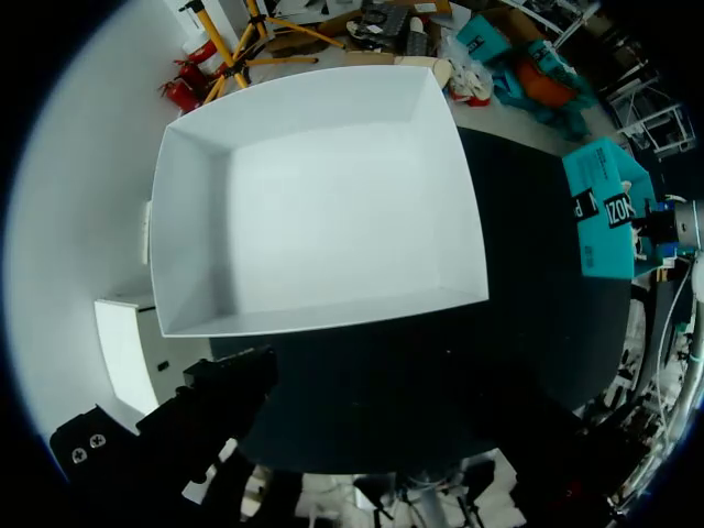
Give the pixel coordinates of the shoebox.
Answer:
(604, 215)

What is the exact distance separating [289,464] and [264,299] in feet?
1.21

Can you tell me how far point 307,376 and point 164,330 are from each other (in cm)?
23.2

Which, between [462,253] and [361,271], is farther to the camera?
[361,271]

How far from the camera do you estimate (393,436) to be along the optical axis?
13.72 inches

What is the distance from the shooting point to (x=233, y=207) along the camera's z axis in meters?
0.34

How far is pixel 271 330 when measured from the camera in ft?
0.75

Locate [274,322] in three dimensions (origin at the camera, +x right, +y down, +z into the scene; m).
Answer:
(-0.101, 0.064, 0.264)

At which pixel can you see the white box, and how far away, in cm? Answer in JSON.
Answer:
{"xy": [320, 198], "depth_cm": 33.7}

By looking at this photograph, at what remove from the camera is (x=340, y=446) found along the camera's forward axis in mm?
348

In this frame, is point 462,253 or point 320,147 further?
point 320,147

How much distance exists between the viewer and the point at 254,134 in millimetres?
307

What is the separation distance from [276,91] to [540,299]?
0.56 meters

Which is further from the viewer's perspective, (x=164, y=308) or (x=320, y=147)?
(x=320, y=147)

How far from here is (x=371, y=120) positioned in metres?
0.33

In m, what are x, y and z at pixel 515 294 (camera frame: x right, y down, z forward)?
(0.282, 0.044, 0.348)

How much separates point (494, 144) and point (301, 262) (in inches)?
16.33

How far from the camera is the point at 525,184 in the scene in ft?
1.13

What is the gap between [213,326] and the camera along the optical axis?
0.27 m
